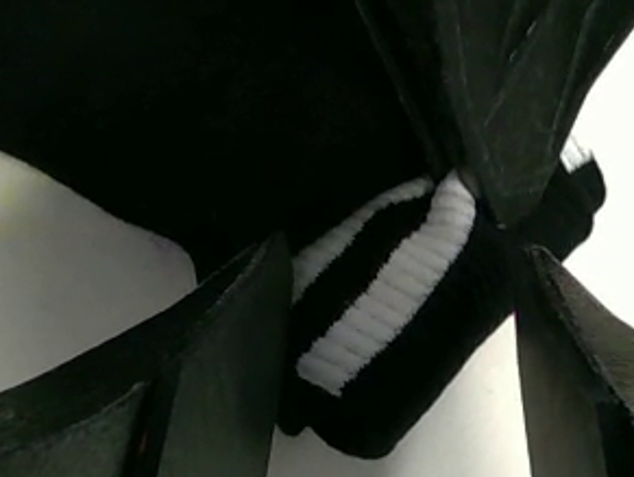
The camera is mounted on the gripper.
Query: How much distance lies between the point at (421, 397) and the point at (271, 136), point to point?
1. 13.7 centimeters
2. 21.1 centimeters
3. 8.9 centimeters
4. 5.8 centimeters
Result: 4
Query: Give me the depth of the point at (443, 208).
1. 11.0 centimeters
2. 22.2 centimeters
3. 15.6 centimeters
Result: 3
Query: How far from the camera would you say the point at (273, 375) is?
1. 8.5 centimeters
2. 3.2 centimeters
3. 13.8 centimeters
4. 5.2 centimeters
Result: 3
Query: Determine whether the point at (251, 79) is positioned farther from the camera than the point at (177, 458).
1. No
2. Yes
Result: 2
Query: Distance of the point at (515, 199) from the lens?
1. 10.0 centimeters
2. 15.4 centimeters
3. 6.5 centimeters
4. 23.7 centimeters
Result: 2
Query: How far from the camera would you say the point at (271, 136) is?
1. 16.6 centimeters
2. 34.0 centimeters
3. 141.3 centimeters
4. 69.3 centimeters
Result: 1
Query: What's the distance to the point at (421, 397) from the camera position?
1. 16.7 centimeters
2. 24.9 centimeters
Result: 1
